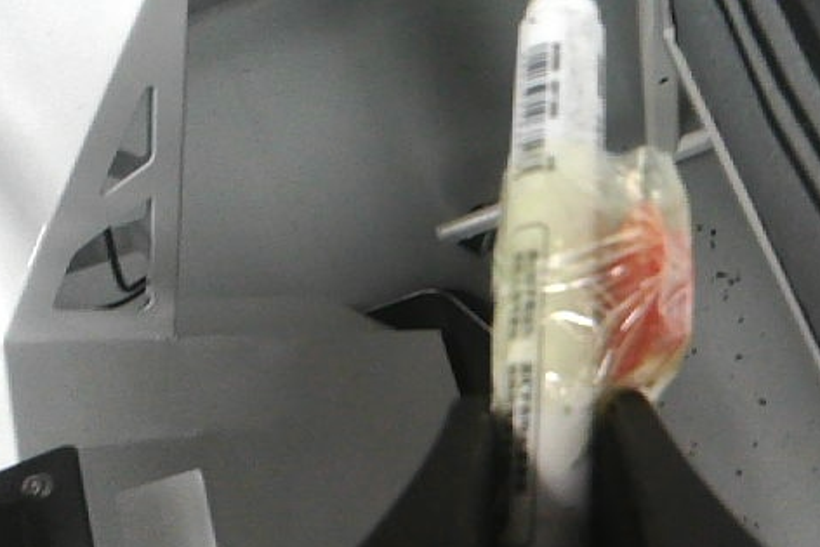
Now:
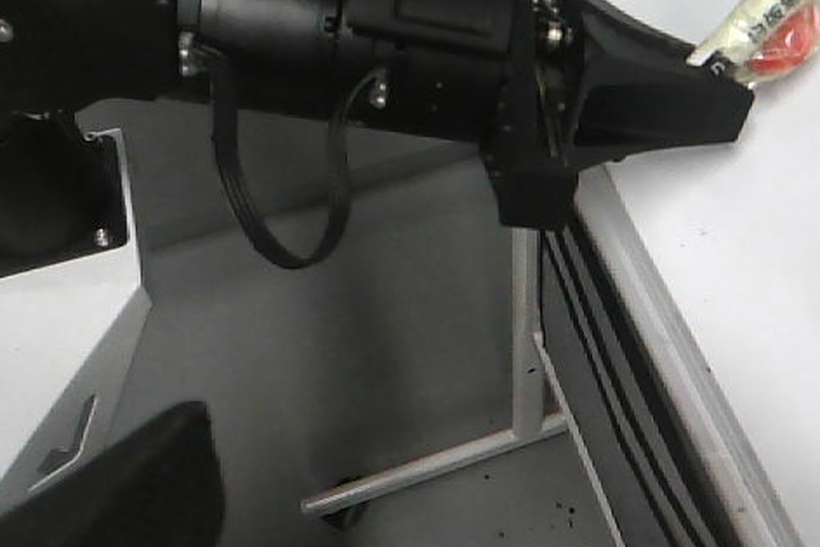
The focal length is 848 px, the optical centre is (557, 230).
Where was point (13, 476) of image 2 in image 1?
[80, 178]
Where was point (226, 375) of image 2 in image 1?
[351, 109]
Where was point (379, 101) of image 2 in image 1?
moved
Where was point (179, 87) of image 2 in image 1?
moved
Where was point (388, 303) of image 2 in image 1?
[506, 25]
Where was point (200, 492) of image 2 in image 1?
on the gripper
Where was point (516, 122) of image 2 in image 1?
out of view
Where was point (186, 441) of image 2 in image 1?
on the gripper
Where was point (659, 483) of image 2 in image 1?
out of view
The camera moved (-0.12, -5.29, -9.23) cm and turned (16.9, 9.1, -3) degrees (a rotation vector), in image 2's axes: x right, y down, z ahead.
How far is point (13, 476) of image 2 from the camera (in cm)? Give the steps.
In image 1: (80, 178)
Lens distortion: small
Without the rotation = (80, 178) rotated by (-16.9, -9.1, 3) degrees = (-134, 408)
Parallax in x = -134 − 13 = -147 px
Pixels from centre = -134 − 557 = -691 px
Depth = (focal length × move right − pixels from centre × move ahead) ÷ parallax = (848 × (-0.12) − (-691) × (-9.23)) ÷ (-147) = (-101.76 − 6377.93) ÷ (-147) = -6479.69 ÷ (-147) = 44.1 cm
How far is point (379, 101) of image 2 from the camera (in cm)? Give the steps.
In image 1: it moved, so can't triangulate
Estimated depth ≈ 26.1 cm
